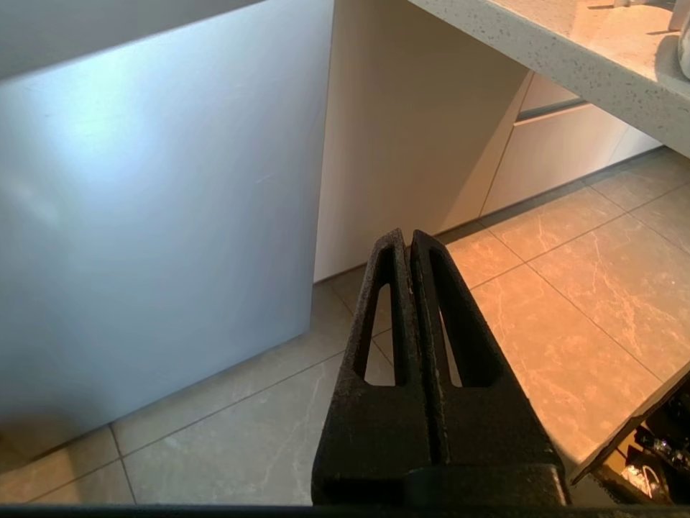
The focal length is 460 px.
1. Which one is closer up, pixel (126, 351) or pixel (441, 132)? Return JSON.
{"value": "pixel (126, 351)"}
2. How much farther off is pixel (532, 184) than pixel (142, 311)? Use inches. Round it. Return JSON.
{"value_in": 24}
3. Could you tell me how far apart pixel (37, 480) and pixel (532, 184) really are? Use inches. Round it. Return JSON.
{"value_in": 56}
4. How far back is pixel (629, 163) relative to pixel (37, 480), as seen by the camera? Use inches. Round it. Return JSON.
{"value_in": 35}
